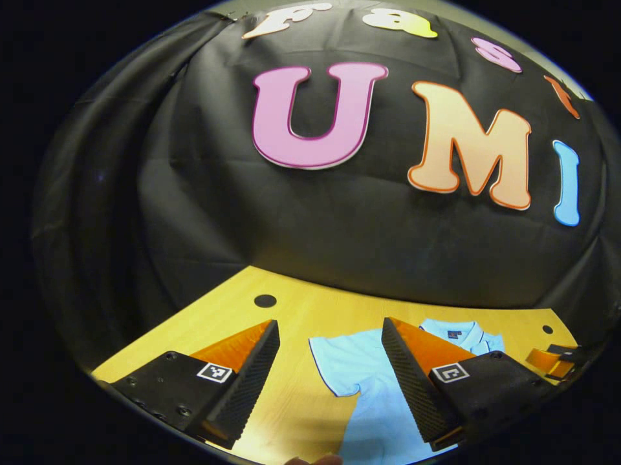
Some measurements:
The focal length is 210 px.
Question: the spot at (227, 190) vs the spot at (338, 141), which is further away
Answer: The spot at (227, 190).

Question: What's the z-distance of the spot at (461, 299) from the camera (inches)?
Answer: About 15.9 in.

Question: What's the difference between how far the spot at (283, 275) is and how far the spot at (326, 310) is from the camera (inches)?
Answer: About 5.0 in.

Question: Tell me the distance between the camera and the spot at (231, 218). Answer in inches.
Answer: About 20.2 in.

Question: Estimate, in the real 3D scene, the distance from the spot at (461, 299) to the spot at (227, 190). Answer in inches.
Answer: About 26.9 in.

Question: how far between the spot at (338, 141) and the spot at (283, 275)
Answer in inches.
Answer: About 15.7 in.

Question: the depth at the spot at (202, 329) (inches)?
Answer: About 12.6 in.

